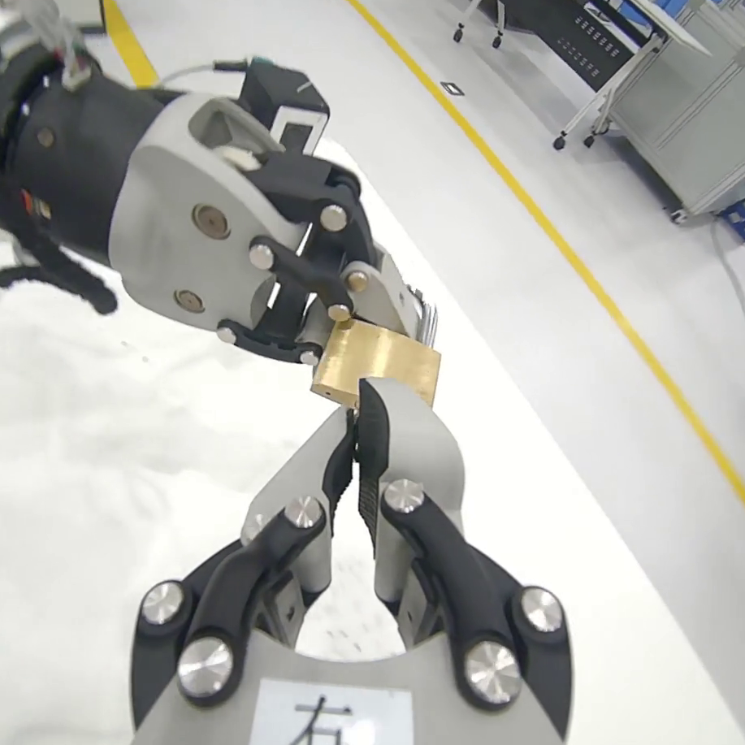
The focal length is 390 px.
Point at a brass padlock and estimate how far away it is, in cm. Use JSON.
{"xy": [380, 363], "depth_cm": 14.6}
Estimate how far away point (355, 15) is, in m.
2.18
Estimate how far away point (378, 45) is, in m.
2.10
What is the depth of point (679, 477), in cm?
147.1
